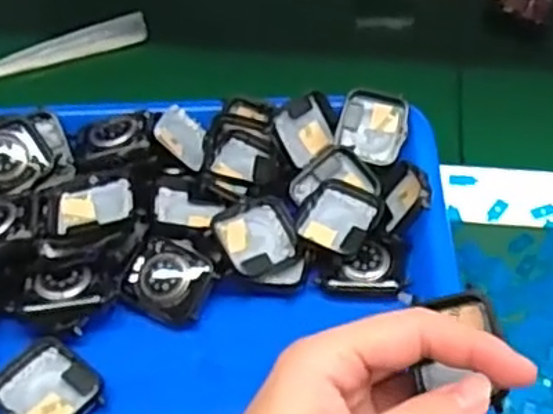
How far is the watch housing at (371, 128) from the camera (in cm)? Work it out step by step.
Edge pixels: (385, 94), (367, 164)
Physical size ≈ 4.1 cm
Size in the image = √((385 - 367)² + (164 - 94)²) = 72 px
Focal length ≈ 800 px
Depth = focal length × physical size / size in the image = 800 × 4.1 / 72 = 45.6 cm
